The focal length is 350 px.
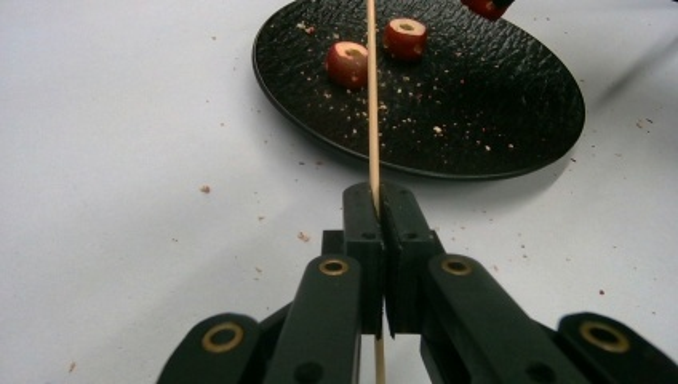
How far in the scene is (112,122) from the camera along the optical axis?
0.191m

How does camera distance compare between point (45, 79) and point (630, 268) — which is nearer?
point (630, 268)

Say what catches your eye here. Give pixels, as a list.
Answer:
- thin wooden skewer (371, 96)

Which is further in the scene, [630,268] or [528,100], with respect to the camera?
[528,100]

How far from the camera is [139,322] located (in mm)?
128

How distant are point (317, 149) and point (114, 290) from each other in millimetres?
114

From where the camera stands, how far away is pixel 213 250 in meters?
0.149

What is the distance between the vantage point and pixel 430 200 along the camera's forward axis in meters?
0.179

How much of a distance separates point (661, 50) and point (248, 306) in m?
0.416

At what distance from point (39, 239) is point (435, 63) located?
24.8 cm

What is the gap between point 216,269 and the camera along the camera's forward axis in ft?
0.472

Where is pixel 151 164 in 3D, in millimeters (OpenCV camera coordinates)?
(-96, -14, 175)

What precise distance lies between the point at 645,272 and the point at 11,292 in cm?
27.1

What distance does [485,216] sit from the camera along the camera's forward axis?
0.175 metres

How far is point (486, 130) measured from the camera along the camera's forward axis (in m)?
0.201

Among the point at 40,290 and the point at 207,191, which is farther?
the point at 207,191

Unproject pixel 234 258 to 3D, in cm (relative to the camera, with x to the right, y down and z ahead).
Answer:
(-4.5, 2.8, 14.8)

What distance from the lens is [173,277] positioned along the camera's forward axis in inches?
5.51
